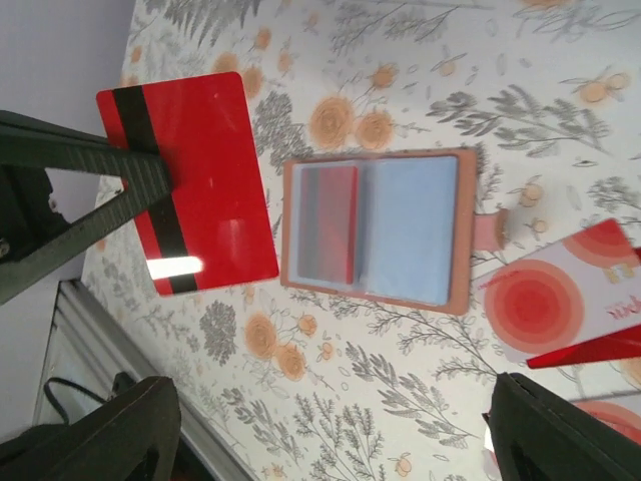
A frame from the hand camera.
(1) State whether the gripper appears to the left or right of the card holder at x=377, y=235 in the photo.
[A] left
[B] right
Solution: A
(2) Which way does the card holder at x=377, y=235 need to move relative to the camera to reach the red card at x=179, y=119, farther or closer?
[A] farther
[B] closer
Solution: B
(3) For the card holder at x=377, y=235 to end up at the red card at x=179, y=119, does it shift right or left?
[A] left
[B] right
Solution: A
(4) Down or up: in the picture, where is the card holder at x=377, y=235 compared with the red card at x=179, y=119?
[A] up
[B] down
Solution: B
